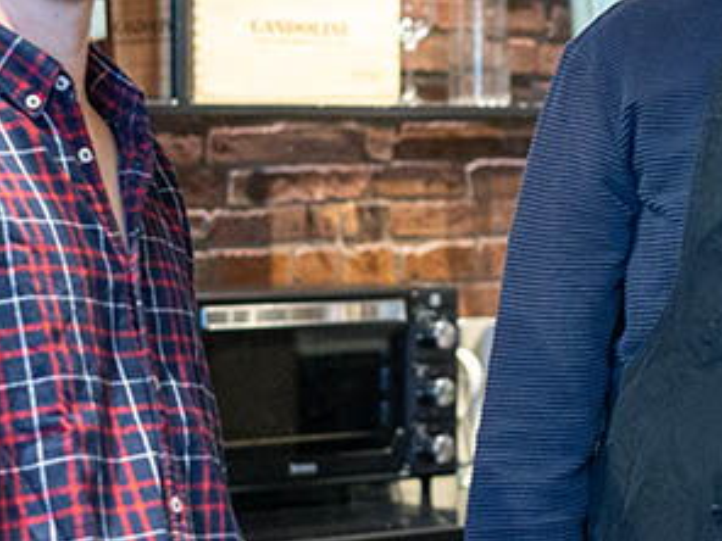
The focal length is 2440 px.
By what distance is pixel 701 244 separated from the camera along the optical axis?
7.13 ft

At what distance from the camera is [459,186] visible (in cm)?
455

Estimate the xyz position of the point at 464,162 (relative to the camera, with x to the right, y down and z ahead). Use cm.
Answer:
(19, -20, 455)

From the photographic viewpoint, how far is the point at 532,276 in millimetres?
2244

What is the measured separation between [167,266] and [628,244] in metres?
0.47

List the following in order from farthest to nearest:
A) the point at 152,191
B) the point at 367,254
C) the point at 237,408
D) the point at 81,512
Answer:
the point at 367,254 → the point at 237,408 → the point at 152,191 → the point at 81,512

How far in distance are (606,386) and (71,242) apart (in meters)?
0.61

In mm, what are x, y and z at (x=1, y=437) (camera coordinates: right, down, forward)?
(-252, 118, 1767)

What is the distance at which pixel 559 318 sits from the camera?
7.31 feet

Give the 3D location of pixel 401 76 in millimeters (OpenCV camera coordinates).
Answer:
(70, -337, 4244)

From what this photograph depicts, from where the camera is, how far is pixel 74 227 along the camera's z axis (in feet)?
6.09

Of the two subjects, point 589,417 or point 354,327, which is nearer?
point 589,417

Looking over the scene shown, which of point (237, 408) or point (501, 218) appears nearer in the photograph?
point (237, 408)

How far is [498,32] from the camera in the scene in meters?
4.35

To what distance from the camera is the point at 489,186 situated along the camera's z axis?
180 inches

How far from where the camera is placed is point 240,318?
12.1 ft

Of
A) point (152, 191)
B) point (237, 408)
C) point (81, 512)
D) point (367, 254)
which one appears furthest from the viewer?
point (367, 254)

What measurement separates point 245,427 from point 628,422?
158 centimetres

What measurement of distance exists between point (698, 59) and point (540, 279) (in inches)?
10.0

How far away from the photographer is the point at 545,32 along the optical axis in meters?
4.60

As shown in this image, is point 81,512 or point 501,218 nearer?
point 81,512

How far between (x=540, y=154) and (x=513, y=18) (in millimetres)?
2328

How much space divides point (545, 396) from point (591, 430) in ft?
0.18
